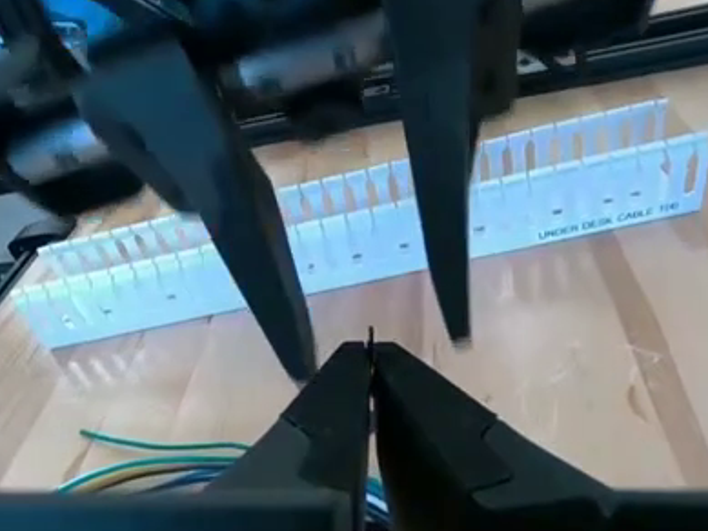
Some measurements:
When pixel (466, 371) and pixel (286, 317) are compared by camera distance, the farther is pixel (466, 371).
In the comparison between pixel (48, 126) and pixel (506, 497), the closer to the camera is pixel (506, 497).
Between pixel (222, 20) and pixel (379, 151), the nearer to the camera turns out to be pixel (222, 20).
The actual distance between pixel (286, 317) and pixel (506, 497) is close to 0.072 m.
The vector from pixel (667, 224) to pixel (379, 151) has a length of 0.218 m.
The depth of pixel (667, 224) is 0.331 m.
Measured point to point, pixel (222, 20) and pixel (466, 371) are 0.198 m apart.
